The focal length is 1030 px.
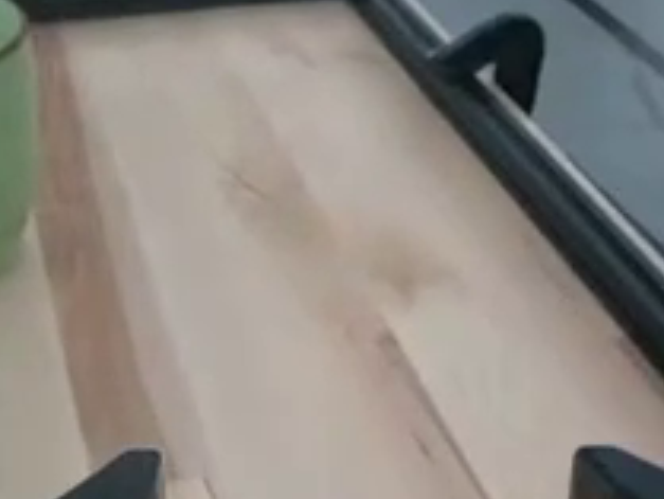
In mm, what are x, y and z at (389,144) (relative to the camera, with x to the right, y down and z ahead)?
(29, -54, 548)

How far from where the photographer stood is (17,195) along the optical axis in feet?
1.348

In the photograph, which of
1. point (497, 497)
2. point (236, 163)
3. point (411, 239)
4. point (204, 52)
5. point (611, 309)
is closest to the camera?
point (497, 497)

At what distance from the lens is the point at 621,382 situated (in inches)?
16.33

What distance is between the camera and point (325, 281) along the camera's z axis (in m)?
0.452

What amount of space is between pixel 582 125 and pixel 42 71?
6.520 feet

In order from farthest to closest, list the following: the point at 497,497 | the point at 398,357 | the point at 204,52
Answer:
the point at 204,52, the point at 398,357, the point at 497,497

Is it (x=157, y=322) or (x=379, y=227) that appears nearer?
(x=157, y=322)

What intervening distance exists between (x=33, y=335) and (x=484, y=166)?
0.248 metres

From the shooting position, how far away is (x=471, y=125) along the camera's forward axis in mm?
553

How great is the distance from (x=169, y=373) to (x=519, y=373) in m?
0.138

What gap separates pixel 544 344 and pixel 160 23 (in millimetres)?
342

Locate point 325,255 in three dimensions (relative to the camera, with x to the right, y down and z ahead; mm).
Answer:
(-3, 3, 467)

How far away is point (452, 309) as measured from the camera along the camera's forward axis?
0.443 m

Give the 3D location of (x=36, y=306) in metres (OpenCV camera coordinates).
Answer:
(-0.123, 0.024, 0.422)

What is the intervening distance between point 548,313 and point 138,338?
17.4cm

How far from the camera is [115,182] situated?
501 mm

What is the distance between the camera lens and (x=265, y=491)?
35.5 centimetres

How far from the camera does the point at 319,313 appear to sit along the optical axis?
0.434 m

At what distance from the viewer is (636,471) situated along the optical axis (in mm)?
98

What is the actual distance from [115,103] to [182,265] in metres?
0.149

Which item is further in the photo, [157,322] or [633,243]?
[633,243]

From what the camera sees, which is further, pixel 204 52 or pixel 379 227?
pixel 204 52
